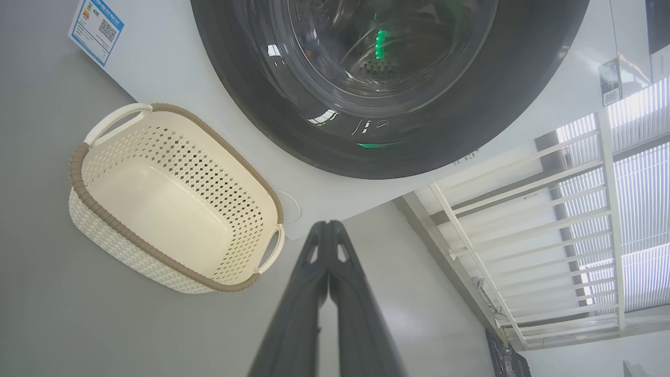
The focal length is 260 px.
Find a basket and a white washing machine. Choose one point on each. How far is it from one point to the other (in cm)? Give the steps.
Basket: at (175, 207), depth ~ 46.3 cm
White washing machine: at (364, 93), depth ~ 39.3 cm
Gap in the image plane ~ 38.6 cm
Depth gap = 46.3 - 39.3 = 7.0 cm
Straight-line distance = sqrt(gap in the image plane**2 + depth gap**2) = sqrt(38.6**2 + 7.0**2) = 39.2 cm
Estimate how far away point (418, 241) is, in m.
1.490
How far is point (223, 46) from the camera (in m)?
0.335
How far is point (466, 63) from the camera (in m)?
0.323
